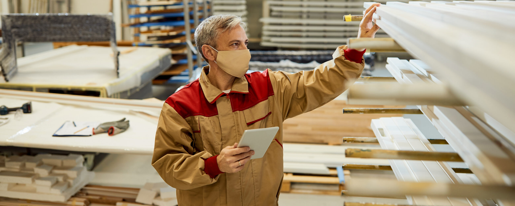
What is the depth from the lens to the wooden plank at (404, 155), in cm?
102.1
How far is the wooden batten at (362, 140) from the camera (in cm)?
168.5
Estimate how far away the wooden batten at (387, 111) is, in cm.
160.0
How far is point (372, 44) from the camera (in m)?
1.008
